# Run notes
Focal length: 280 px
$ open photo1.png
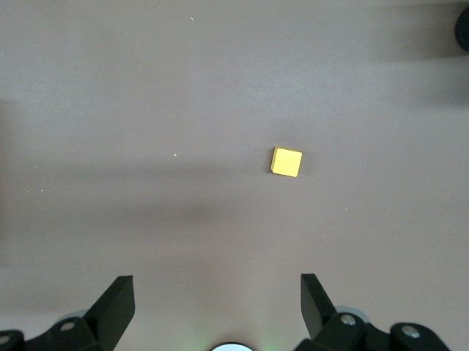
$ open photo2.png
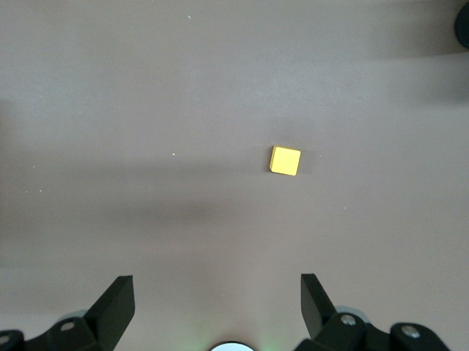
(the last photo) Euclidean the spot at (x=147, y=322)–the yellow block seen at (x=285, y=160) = 51.4 cm
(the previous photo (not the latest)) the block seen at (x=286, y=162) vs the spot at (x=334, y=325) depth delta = 45.9 cm
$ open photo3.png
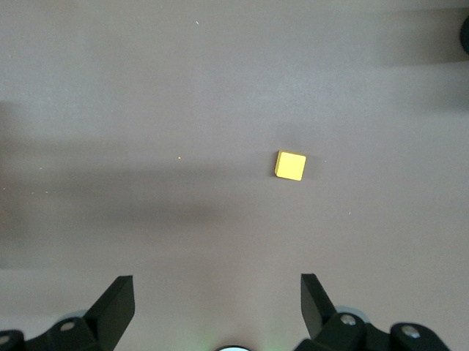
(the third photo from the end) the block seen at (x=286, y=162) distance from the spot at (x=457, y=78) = 38.4 cm
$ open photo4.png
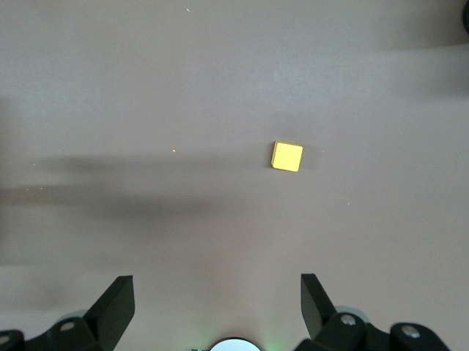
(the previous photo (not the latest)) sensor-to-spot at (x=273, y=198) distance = 62.0 cm
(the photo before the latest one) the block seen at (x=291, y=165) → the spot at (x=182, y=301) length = 41.3 cm
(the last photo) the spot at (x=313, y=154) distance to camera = 59.1 cm
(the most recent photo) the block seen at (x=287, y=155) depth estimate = 54.8 cm
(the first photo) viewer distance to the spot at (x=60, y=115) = 59.9 cm
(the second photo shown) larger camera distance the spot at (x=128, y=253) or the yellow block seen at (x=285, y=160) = the spot at (x=128, y=253)
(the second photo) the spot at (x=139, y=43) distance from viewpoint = 56.5 cm
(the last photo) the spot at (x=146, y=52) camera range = 56.0 cm
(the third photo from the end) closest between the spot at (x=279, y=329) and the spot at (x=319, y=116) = the spot at (x=319, y=116)
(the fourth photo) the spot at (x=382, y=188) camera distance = 59.9 cm
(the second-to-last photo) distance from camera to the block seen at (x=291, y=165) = 56.2 cm
